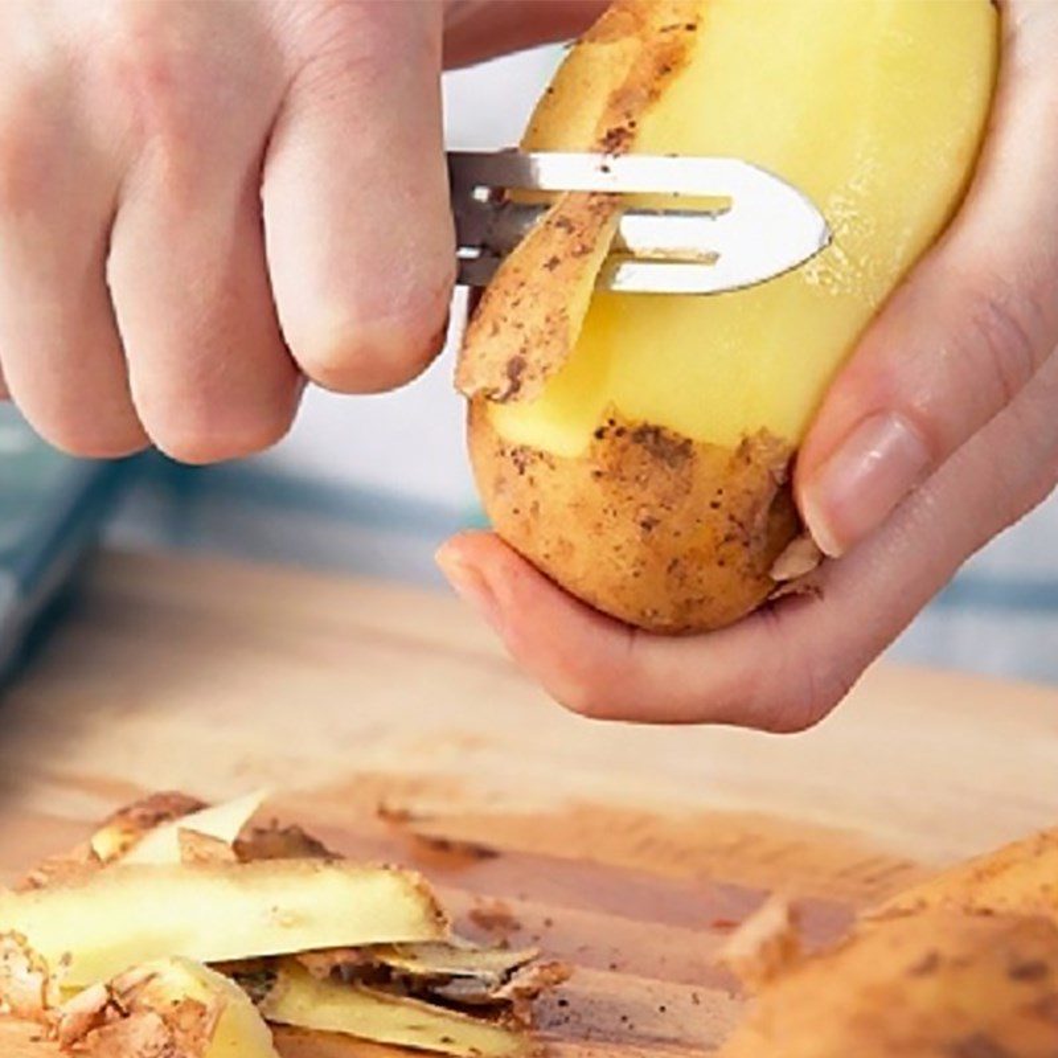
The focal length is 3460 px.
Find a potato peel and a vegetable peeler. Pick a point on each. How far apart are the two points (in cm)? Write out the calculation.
Potato peel: pixel (533, 307), depth: about 46.8 cm
Vegetable peeler: pixel (644, 238), depth: about 47.1 cm
Difference in the image plane: about 1.8 cm
Depth difference = 47.1 - 46.8 = 0.3 cm
Straight-line distance = sqrt(difference in the image plane^2 + depth difference^2) = sqrt(1.8^2 + 0.3^2) = 1.8 cm
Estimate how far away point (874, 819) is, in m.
0.607
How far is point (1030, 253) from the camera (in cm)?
48.0
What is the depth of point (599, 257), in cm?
46.6
